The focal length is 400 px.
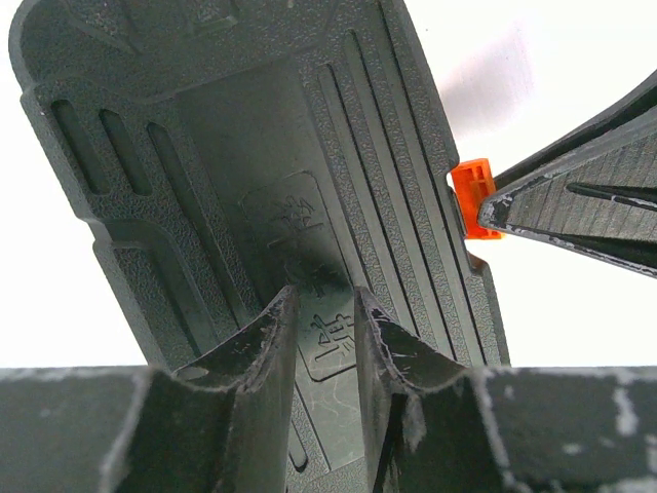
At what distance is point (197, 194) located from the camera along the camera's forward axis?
139mm

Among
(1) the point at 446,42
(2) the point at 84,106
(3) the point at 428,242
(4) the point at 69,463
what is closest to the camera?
(4) the point at 69,463

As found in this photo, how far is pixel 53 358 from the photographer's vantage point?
0.639 feet

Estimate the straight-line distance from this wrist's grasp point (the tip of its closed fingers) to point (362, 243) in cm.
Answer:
2.4

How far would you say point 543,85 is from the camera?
0.728 feet

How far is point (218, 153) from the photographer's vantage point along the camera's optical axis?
0.136 m

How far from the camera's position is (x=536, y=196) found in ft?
0.497

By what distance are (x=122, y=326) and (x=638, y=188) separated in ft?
0.751

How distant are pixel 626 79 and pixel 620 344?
0.166 metres

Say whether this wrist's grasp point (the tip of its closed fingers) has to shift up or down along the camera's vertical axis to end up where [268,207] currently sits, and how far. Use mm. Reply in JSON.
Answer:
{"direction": "up", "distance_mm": 33}

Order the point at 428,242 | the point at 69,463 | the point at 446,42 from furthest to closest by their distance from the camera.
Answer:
the point at 446,42 > the point at 428,242 > the point at 69,463

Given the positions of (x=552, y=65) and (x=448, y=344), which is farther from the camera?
(x=552, y=65)

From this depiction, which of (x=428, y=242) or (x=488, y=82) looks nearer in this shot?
(x=428, y=242)

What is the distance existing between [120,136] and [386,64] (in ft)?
0.310

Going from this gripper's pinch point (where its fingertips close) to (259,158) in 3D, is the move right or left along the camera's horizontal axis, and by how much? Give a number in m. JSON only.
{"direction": "left", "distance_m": 0.023}

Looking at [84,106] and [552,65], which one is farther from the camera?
[552,65]

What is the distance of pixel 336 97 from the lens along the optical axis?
138 millimetres

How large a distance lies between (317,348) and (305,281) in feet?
0.094

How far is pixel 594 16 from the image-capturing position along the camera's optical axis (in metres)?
0.222

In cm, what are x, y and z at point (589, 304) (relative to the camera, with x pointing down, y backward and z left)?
(3.6, -25.1, -16.4)

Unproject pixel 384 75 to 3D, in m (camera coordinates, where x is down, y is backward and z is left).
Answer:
(-0.062, -0.143, -0.019)

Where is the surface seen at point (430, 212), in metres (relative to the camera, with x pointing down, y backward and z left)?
(-0.014, -0.157, -0.039)

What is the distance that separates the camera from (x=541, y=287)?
24.2 cm

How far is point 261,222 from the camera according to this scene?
0.470 feet

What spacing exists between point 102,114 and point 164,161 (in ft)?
0.075

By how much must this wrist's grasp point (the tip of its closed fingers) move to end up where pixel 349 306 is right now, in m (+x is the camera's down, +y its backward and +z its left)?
(0.005, -0.008, -0.009)

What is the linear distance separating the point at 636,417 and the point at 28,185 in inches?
8.88
